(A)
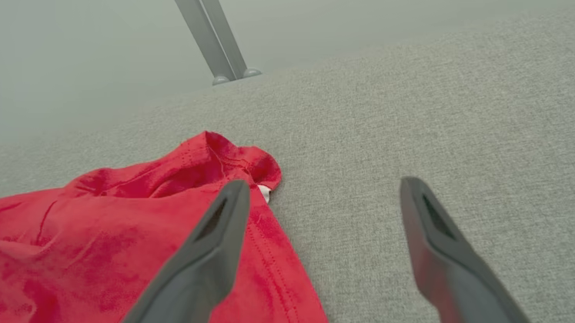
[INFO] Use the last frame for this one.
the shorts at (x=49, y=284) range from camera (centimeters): 20.8
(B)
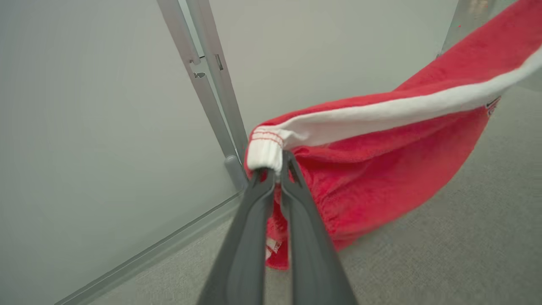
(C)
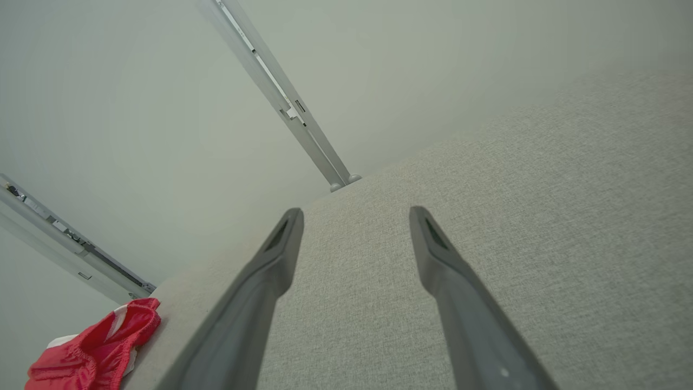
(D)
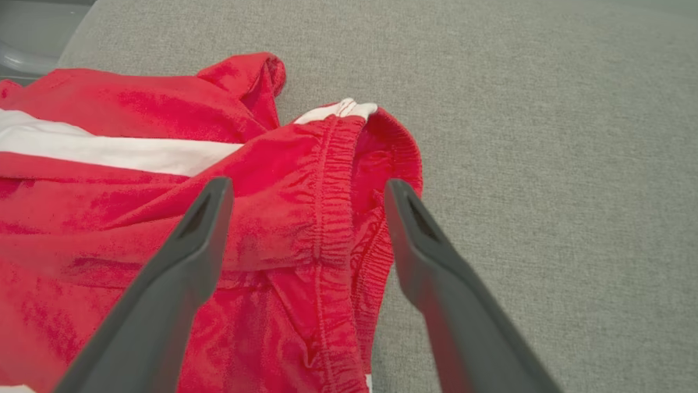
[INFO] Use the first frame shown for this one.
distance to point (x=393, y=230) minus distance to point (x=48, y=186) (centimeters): -15.7
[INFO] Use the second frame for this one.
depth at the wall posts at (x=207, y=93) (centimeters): 43.7
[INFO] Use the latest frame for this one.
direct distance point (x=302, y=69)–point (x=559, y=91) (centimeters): 19.4
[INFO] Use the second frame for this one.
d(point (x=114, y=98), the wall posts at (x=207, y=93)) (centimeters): 16.6
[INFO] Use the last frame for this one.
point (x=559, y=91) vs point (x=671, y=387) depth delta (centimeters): 6.6
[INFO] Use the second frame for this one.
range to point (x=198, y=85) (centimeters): 42.0
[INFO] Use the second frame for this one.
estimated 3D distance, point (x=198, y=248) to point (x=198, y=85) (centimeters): 30.2
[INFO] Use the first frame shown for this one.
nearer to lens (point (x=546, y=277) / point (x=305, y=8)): point (x=546, y=277)
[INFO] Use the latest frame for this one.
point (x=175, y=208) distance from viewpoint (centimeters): 14.1
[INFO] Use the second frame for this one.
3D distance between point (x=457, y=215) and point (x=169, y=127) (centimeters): 50.6
